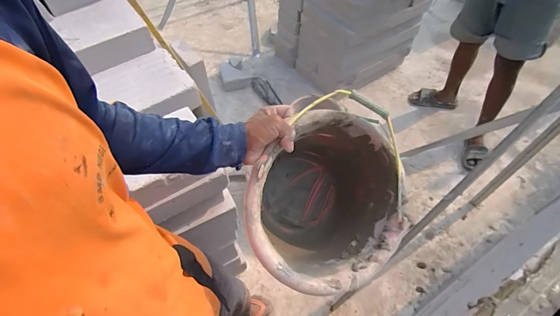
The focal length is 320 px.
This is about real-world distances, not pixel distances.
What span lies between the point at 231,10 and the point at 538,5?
2.13 metres

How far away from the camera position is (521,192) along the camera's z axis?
5.415ft

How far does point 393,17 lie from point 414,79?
618 millimetres

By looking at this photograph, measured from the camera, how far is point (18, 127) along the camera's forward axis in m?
0.19

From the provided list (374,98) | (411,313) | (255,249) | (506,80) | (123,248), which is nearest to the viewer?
(123,248)

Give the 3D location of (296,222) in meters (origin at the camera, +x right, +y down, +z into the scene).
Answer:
(0.035, 0.140, 0.695)

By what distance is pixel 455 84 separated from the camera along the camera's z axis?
186.3 centimetres

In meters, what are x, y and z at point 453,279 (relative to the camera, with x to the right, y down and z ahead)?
(0.756, 0.530, 1.403)

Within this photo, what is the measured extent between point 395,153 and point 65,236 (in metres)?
0.49

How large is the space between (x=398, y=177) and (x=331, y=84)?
60.64 inches

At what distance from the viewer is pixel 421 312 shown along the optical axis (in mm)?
1316

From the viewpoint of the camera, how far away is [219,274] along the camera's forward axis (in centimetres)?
69.2

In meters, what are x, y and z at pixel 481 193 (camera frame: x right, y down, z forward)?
(0.992, 0.173, 1.587)

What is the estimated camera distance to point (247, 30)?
253.0 cm

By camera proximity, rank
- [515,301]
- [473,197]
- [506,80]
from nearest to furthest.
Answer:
[515,301] < [506,80] < [473,197]

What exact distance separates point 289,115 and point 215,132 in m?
0.12

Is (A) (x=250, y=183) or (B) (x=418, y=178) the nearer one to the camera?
(A) (x=250, y=183)

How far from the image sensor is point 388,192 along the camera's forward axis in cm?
58.0

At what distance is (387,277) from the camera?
1397mm

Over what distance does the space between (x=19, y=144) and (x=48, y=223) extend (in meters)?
0.05

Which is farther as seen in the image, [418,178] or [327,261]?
[418,178]

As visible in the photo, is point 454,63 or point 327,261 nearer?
point 327,261

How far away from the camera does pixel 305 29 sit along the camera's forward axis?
6.363 feet
